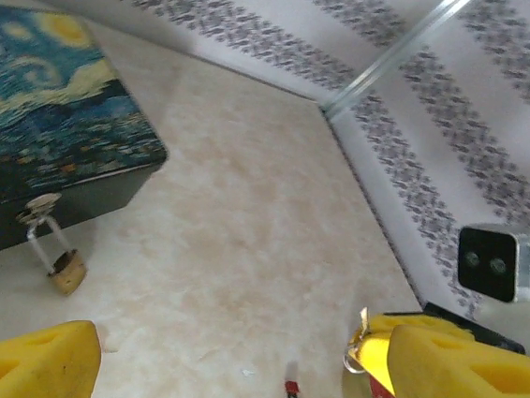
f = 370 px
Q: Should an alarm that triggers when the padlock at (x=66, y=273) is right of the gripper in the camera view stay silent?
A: yes
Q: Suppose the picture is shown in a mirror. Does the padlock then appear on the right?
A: yes
